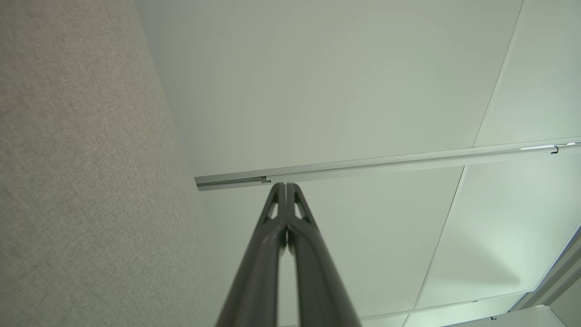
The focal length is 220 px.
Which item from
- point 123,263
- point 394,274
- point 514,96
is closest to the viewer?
point 123,263

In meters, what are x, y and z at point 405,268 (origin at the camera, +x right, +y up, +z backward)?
(0.595, -0.490, -1.132)

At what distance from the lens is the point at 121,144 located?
8.98 inches

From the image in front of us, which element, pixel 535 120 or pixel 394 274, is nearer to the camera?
pixel 535 120

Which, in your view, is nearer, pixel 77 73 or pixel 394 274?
pixel 77 73

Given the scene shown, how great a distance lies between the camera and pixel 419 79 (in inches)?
25.95

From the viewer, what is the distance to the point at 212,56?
57.6 centimetres

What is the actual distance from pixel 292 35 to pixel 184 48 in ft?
0.920

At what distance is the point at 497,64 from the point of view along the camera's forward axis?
64.9 cm

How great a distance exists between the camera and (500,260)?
1192mm

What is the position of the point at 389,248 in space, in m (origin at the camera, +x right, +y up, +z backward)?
(0.467, -0.355, -1.041)

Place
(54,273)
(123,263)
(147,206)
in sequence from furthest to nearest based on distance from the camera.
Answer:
(147,206) → (123,263) → (54,273)

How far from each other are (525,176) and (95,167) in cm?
136.7

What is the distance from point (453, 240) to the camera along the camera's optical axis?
3.460 ft

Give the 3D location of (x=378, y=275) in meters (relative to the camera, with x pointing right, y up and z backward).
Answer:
(0.457, -0.531, -1.141)

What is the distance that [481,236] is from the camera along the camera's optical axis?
106.1 cm

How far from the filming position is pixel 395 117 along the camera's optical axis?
28.20 inches

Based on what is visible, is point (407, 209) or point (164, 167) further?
point (407, 209)

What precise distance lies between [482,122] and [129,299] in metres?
1.027

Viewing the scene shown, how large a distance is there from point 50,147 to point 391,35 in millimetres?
721

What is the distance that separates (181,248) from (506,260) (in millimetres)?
1679

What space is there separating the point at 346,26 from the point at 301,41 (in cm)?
12.3

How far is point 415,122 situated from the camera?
0.730m
